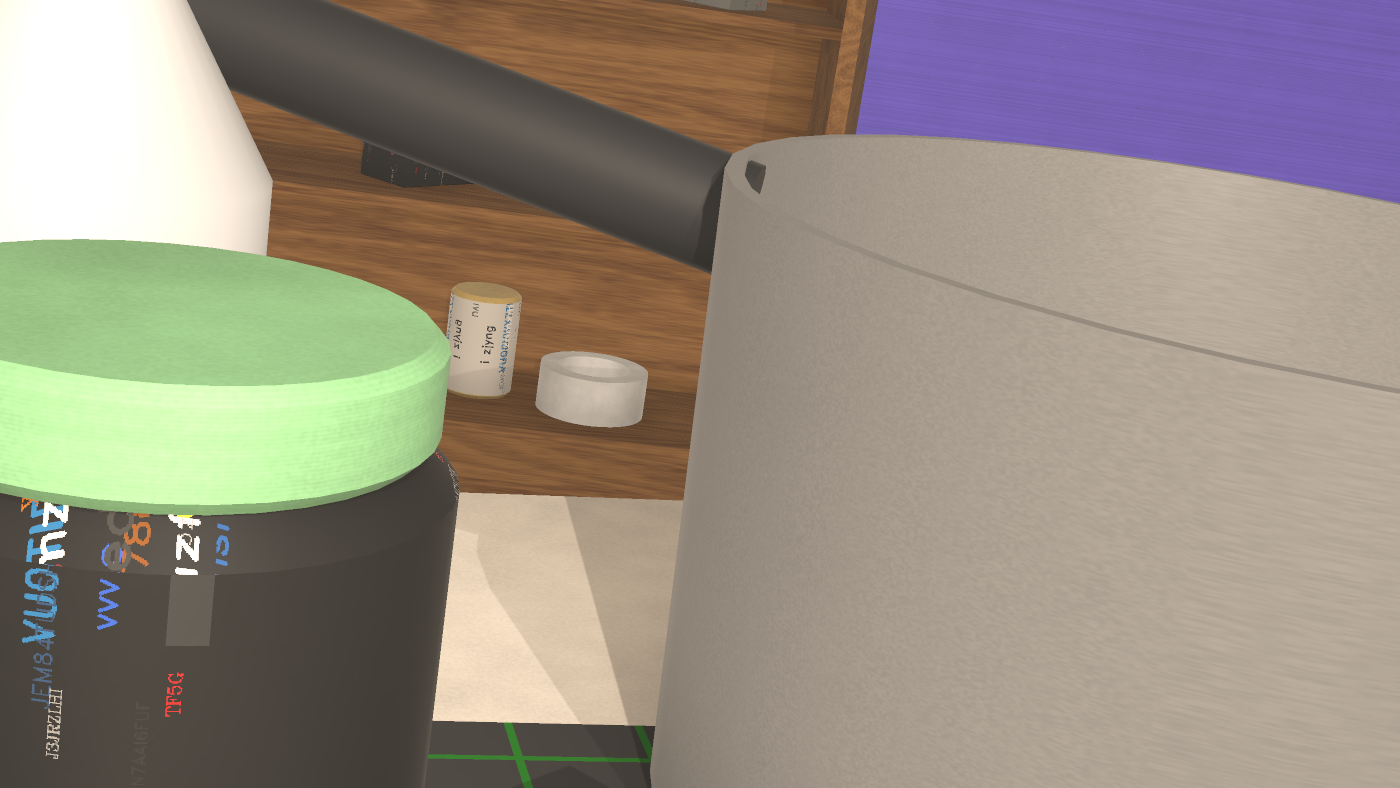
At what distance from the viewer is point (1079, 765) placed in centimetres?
26.6

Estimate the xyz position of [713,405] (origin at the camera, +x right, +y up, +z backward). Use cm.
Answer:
(0.2, -0.2, -32.3)

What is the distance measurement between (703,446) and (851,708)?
0.195ft

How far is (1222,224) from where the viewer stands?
16.99 inches

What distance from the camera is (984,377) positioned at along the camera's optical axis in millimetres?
263

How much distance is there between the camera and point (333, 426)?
0.713 feet

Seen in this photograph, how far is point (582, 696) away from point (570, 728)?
1.7cm

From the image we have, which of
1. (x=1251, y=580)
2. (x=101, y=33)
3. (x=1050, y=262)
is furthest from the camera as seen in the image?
(x=1050, y=262)

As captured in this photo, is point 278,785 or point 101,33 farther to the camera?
point 101,33

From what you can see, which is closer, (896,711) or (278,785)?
(278,785)

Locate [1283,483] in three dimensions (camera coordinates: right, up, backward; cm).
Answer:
(7.5, -1.1, -24.7)

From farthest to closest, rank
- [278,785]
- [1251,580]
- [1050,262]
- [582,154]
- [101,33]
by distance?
[1050,262] > [582,154] > [101,33] > [1251,580] > [278,785]

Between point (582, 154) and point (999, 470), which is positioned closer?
point (999, 470)

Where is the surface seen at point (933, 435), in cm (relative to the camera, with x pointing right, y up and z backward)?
(3.3, -0.6, -27.0)

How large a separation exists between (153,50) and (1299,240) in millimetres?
259

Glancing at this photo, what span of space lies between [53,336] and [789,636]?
0.125 m

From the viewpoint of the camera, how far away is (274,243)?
2.097 metres

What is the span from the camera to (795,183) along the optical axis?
0.381 meters

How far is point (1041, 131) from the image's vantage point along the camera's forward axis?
263.2 centimetres

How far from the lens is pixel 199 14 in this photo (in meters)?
0.351

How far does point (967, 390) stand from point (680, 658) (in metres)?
0.094

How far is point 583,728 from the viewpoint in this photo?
1.238 ft
